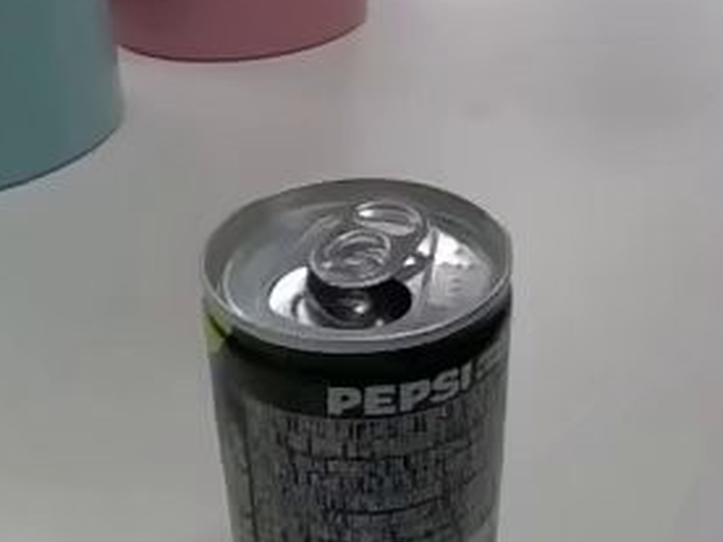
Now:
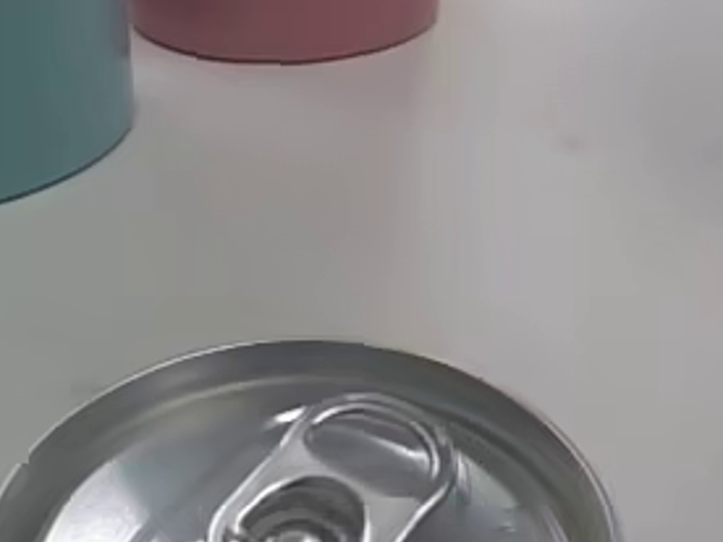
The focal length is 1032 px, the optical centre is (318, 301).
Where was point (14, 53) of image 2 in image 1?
[27, 62]
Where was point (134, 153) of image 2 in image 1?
[125, 139]
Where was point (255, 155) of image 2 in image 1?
[224, 134]
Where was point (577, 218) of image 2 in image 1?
[483, 164]
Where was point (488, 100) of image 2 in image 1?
[412, 79]
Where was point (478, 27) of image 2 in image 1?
[402, 20]
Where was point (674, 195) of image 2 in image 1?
[560, 141]
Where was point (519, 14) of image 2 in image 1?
[437, 7]
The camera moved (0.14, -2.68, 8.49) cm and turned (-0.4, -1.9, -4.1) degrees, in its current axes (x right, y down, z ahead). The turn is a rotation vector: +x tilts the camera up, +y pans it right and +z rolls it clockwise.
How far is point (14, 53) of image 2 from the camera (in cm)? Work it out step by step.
Match in image 1: (27, 62)
Lens distortion: small
Corrected for the turn = (27, 62) rotated by (0.4, 1.9, 4.1) degrees = (81, 38)
Shift in x = 81 − 14 = 67 px
Pixels from centre = 81 − 318 = -237 px
Depth = (focal length × move right − pixels from centre × move ahead) / shift = (1032 × 0.14 − (-237) × 8.49) / 67 = (144.48 − (-2012.13)) / 67 = 2156.61 / 67 = 32.2 cm
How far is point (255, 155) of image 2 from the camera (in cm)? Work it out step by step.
Match in image 1: (224, 134)
Lens distortion: small
Corrected for the turn = (224, 134) rotated by (0.4, 1.9, 4.1) degrees = (271, 122)
Shift in y = 122 − 155 = -33 px
Pixels from centre = 122 − 301 = -179 px
Depth = (focal length × move down − pixels from centre × move ahead) / shift = (1032 × (-2.68) − (-179) × 8.49) / (-33) = (-2765.76 − (-1519.71)) / (-33) = -1246.05 / (-33) = 37.8 cm
